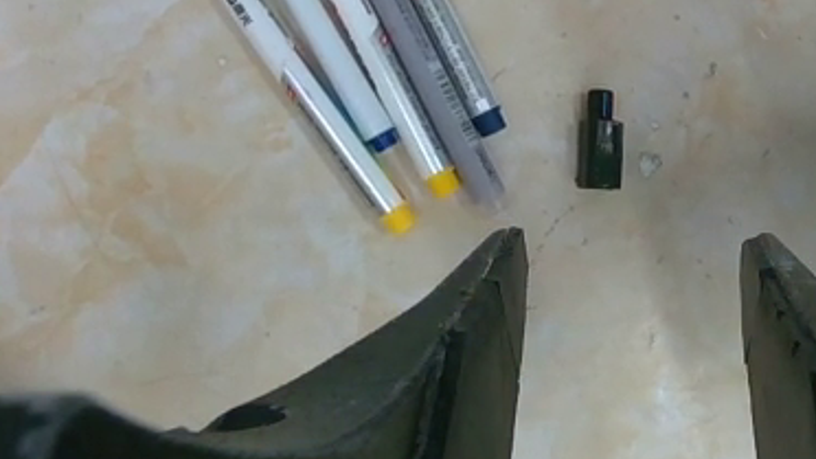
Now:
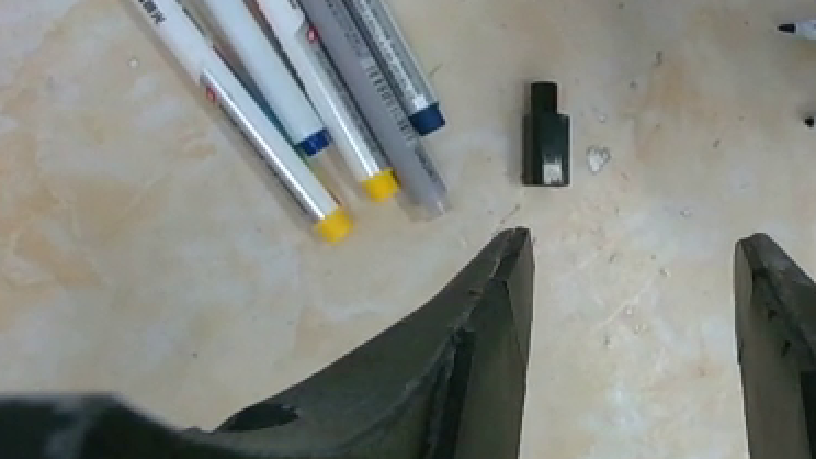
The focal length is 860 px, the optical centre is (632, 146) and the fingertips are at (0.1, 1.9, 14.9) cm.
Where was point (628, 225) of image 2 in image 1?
[676, 229]
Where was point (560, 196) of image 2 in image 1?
[611, 199]
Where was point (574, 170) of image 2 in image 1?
[625, 175]
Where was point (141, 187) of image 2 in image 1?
[225, 176]
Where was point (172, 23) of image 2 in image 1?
[258, 24]
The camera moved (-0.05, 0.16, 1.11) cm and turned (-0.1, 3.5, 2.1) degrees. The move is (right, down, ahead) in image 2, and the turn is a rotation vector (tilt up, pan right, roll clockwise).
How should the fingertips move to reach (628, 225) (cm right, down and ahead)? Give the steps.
Same point in image 1: (676, 229)
Lens distortion: small
Corrected for the turn = (676, 229) rotated by (0.1, -3.5, -2.1) degrees = (626, 227)
Disparity in x = 626 − 628 = -2 px, too small to triangulate
Depth ≈ 29.6 cm
Right of the camera = (x − centre x) × depth / focal length = (628 − 632) × 29.6 / 860 = -0.1 cm
Down from the camera = (y − centre y) × depth / focal length = (225 − 146) × 29.6 / 860 = 2.7 cm
Offset = (right, down, depth) − fingertips = (-0.1, 2.7, 29.6) − (0.1, 1.9, 14.9) = (-0.2, 0.8, 14.7) cm
Between the fingers? no
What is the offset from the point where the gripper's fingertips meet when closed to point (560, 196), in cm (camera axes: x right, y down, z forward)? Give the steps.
Same point in image 1: (611, 199)
Lens distortion: small
Corrected for the turn = (611, 199) rotated by (0.1, -3.5, -2.1) degrees = (560, 199)
Disparity in y = 199 − 196 = 3 px, too small to triangulate
Depth ≈ 28.6 cm
Right of the camera = (x − centre x) × depth / focal length = (560 − 632) × 28.6 / 860 = -2.4 cm
Down from the camera = (y − centre y) × depth / focal length = (196 − 146) × 28.6 / 860 = 1.7 cm
Offset = (right, down, depth) − fingertips = (-2.4, 1.7, 28.6) − (0.1, 1.9, 14.9) = (-2.5, -0.2, 13.7) cm
Between the fingers? no
